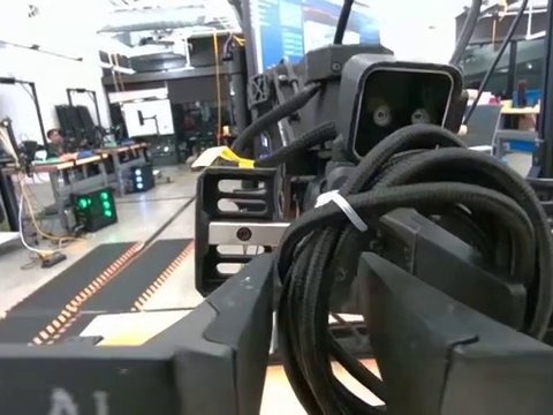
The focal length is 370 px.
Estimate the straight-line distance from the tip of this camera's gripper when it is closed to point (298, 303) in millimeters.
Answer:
10

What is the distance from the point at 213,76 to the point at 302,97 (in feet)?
19.109

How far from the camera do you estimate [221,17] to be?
538.3 cm

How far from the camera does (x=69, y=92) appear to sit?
16.327ft

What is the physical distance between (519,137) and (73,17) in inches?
238.88

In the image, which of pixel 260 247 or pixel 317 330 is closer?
pixel 317 330

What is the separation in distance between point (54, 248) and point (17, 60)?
2.600m

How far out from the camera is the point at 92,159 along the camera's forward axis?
463.2 centimetres

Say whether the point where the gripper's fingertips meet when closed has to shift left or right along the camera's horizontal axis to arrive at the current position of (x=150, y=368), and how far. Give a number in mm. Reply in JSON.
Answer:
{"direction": "left", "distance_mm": 23}

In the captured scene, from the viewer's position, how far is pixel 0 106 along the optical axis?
4.259 meters

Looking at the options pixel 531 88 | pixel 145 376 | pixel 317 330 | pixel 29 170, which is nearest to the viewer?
pixel 145 376

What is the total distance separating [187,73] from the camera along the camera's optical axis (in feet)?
18.179

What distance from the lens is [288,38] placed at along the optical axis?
92.2cm

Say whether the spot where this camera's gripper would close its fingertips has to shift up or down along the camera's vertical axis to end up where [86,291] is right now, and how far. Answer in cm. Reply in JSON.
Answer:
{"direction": "down", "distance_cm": 59.6}

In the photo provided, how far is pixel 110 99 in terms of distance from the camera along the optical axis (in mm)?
5387

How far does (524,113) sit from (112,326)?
517.2 centimetres

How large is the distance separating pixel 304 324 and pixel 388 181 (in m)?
0.045

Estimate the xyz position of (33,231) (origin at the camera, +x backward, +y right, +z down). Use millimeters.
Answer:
(-3918, -2559, 250)

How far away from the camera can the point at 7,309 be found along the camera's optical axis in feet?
8.428

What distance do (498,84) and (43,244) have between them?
593.6 centimetres

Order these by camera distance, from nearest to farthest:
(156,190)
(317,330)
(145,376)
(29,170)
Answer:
(145,376) → (317,330) → (29,170) → (156,190)

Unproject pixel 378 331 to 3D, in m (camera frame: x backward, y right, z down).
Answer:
(-0.087, 0.024, 0.029)

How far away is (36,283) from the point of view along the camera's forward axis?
9.728 feet

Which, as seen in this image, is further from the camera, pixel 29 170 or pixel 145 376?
pixel 29 170

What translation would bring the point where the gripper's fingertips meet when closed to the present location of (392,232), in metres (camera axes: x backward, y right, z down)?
(-0.016, 0.028, -0.012)

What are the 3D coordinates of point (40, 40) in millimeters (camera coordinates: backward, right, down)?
(-4828, -3058, -2160)

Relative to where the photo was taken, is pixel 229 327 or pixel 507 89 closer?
pixel 229 327
